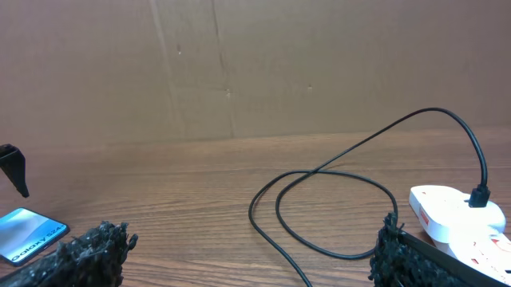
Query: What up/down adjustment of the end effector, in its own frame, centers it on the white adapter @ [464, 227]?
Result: Down 0.118 m
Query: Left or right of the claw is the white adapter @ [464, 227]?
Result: Right
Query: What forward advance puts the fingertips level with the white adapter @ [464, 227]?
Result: About 0.133 m
